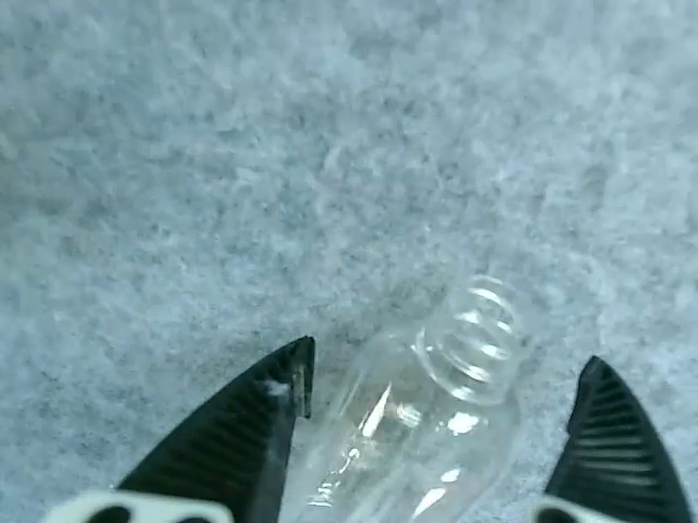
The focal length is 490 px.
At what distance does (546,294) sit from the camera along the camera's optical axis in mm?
118

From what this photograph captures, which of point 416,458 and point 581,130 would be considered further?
point 416,458

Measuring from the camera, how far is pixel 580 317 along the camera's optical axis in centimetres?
12.0

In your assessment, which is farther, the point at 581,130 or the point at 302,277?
the point at 302,277

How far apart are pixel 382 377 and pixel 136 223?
0.074 m

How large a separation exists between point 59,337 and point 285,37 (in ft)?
0.348

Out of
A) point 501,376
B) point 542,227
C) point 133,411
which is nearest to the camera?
point 542,227

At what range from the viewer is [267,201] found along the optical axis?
0.366 ft

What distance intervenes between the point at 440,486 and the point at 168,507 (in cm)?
9.6

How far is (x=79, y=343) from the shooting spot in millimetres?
140

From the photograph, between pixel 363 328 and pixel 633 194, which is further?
pixel 363 328

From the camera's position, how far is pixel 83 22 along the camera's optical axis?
0.095 metres

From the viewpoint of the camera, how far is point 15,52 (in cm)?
9.9

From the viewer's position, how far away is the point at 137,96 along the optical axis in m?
0.102

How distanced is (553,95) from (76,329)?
13.3cm

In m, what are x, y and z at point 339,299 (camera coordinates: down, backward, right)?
(0.009, -0.124, -0.005)

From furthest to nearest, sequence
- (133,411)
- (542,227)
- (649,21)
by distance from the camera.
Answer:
(133,411) > (542,227) > (649,21)

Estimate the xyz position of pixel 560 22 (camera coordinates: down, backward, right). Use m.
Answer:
(-0.043, -0.088, 0.035)

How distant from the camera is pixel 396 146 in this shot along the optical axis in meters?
0.102

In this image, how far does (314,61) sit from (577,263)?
7.2 cm

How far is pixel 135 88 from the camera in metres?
0.101

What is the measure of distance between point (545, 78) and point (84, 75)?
0.092 meters

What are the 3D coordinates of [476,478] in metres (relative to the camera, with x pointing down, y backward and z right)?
(0.066, -0.151, 0.035)
